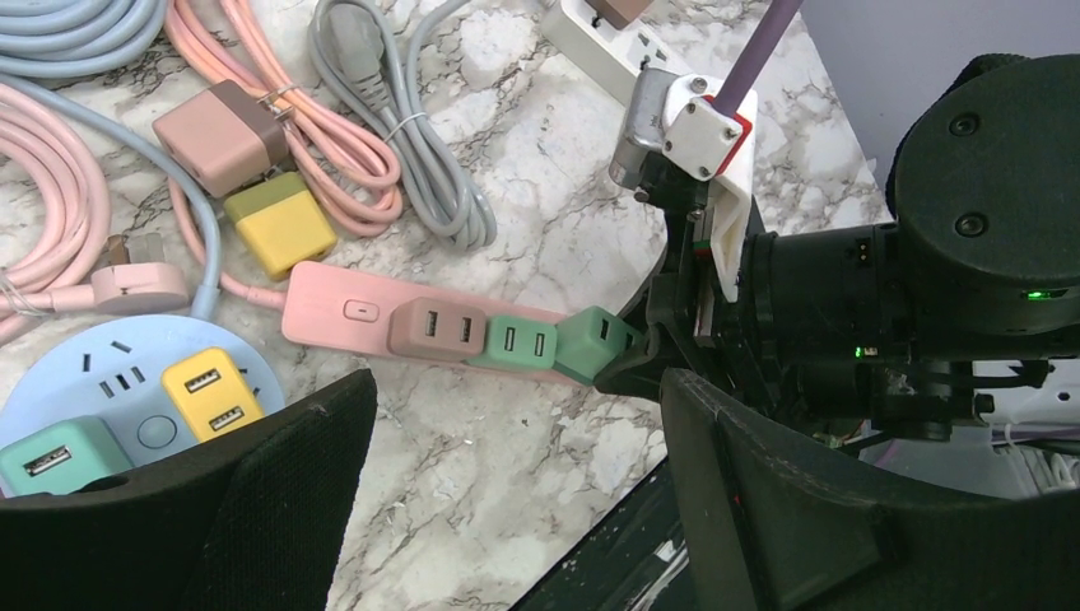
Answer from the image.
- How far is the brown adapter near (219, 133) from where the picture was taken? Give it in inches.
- Estimated at 10.4 inches.
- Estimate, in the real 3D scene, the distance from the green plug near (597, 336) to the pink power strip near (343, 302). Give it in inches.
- I get 5.4 inches.
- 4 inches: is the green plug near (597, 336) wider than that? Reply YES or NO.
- NO.
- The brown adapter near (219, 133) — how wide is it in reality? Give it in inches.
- It measures about 2.0 inches.
